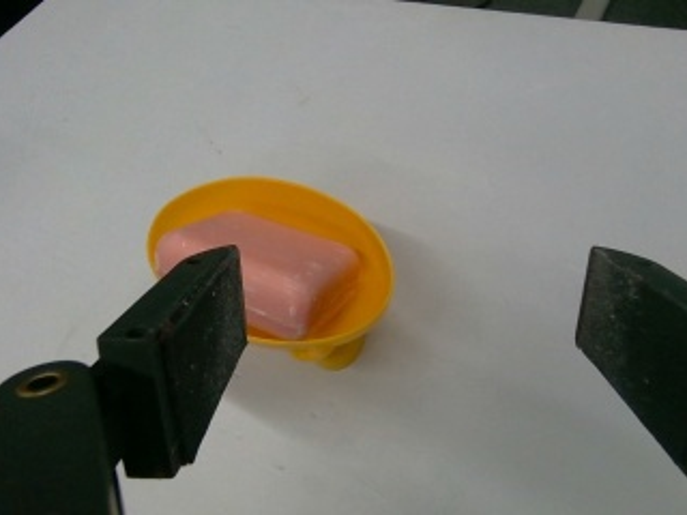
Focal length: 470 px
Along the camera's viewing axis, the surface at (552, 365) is 21.2 cm out.
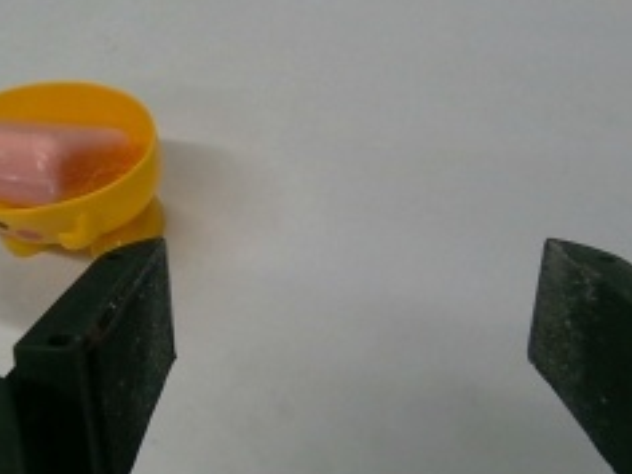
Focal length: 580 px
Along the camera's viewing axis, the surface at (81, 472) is 7.0 cm out.
